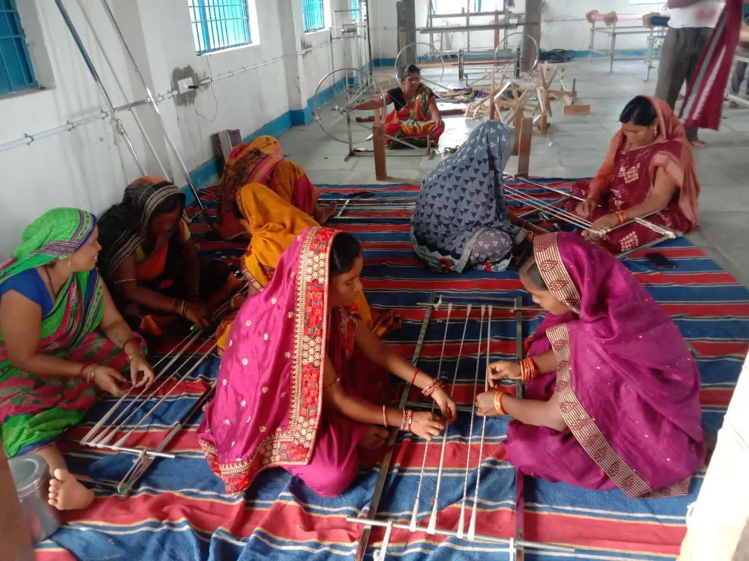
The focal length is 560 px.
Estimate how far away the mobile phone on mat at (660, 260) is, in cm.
301.2
